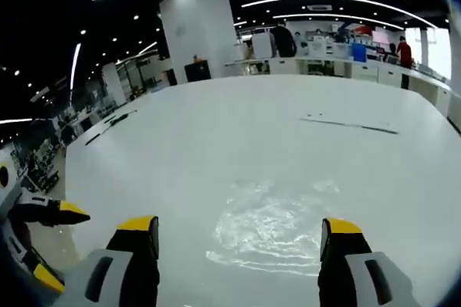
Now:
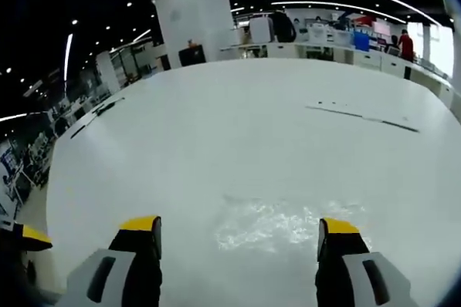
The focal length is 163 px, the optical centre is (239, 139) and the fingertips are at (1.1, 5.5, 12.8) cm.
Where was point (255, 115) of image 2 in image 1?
[256, 125]
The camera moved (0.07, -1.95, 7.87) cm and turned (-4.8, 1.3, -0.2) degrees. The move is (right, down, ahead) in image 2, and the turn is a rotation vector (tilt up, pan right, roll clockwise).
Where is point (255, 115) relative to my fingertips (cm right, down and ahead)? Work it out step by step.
Match in image 1: (256, 125)
Lens distortion: small
Corrected for the turn = (256, 125) rotated by (4.8, -1.3, 0.2) degrees = (253, 111)
Disparity in y = 111 − 115 = -4 px, too small to triangulate
Depth by eye ≈ 33.0 cm
Right of the camera = (x − centre x) × depth / focal length = (255 − 239) × 33.0 / 163 = 3.2 cm
Down from the camera = (y − centre y) × depth / focal length = (115 − 139) × 33.0 / 163 = -4.9 cm
Offset = (right, down, depth) − fingertips = (3.2, -4.9, 33.0) − (1.1, 5.5, 12.8) = (2.1, -10.4, 20.2) cm
If I closed now, would that point be between the fingertips? no
